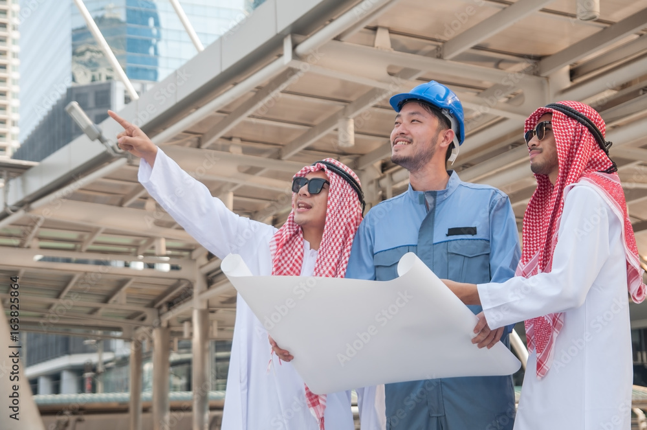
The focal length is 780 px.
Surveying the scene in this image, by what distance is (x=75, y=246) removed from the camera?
1595 cm

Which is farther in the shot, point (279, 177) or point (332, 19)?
point (279, 177)

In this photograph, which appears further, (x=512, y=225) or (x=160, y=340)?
(x=160, y=340)

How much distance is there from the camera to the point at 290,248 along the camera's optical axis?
3236 mm

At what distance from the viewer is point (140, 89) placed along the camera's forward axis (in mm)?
9609

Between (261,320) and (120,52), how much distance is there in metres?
9.37

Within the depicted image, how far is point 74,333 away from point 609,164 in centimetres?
2626

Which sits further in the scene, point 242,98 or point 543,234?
point 242,98

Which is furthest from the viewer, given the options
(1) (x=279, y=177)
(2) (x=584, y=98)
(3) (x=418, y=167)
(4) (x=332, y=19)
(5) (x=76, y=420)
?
(5) (x=76, y=420)

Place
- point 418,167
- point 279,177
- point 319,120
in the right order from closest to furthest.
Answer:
1. point 418,167
2. point 319,120
3. point 279,177

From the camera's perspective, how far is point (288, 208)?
1238 cm

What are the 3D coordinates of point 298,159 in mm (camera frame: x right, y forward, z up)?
(-326, 10266, 724)

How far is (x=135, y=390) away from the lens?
967 inches

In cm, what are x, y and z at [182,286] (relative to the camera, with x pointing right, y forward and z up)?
(-357, 1980, -181)

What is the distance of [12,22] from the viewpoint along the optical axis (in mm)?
21828

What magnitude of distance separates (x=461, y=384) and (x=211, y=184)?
29.8 feet

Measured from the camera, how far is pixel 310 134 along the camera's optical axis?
9484 mm

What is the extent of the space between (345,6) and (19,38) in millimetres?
23899

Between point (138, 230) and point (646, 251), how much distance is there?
941cm

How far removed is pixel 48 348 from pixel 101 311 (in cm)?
3754

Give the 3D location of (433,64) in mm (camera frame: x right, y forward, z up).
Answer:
(1003, 7172, 1376)

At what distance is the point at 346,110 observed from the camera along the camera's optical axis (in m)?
8.76

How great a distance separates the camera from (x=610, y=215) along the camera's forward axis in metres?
2.40
